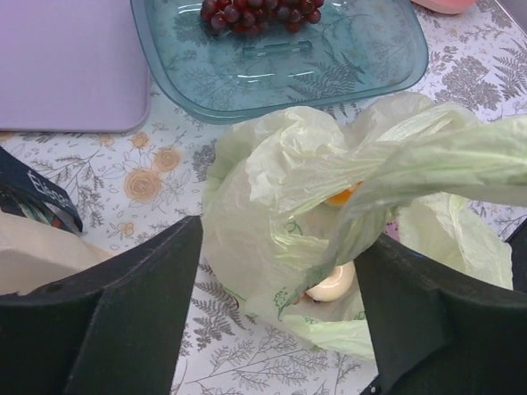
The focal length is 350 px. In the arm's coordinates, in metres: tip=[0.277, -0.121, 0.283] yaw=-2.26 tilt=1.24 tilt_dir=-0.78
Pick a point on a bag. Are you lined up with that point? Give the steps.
Bag: at (423, 156)
Going straight down, the gripper lands at: (216, 278)
Error right in the picture ≈ 0.013 m
Error up in the picture ≈ -0.001 m
Picture right, in the arm's axes = (cos(yaw), sin(yaw)) = (cos(-2.26), sin(-2.26)) = (-0.636, -0.772)
Picture up, in the arm's axes = (-sin(yaw), cos(yaw)) = (0.772, -0.636)
Move = error right × picture right + error up × picture up = 0.013 × (-0.636, -0.772) + (-0.001) × (0.772, -0.636) = (-0.009, -0.009) m
Goal = tip + move = (0.277, -0.121) + (-0.009, -0.009) = (0.268, -0.130) m
Distance to move = √((-0.009)² + (-0.009)²) = 0.013 m
Lined up (within 0.02 m)? 0.013 < 0.02, so yes
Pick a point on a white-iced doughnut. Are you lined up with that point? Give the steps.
White-iced doughnut: at (337, 283)
Going straight down, the gripper lands at: (216, 278)
Error right in the picture ≈ 0.130 m
Error up in the picture ≈ -0.004 m
Picture right, in the arm's axes = (cos(yaw), sin(yaw)) = (cos(-2.26), sin(-2.26)) = (-0.636, -0.772)
Picture up, in the arm's axes = (-sin(yaw), cos(yaw)) = (0.772, -0.636)
Move = error right × picture right + error up × picture up = 0.130 × (-0.636, -0.772) + (-0.004) × (0.772, -0.636) = (-0.086, -0.098) m
Goal = tip + move = (0.277, -0.121) + (-0.086, -0.098) = (0.191, -0.219) m
Distance to move = √((-0.086)² + (-0.098)²) = 0.130 m
Lined up (within 0.02 m)? 0.130 ≥ 0.02, so no
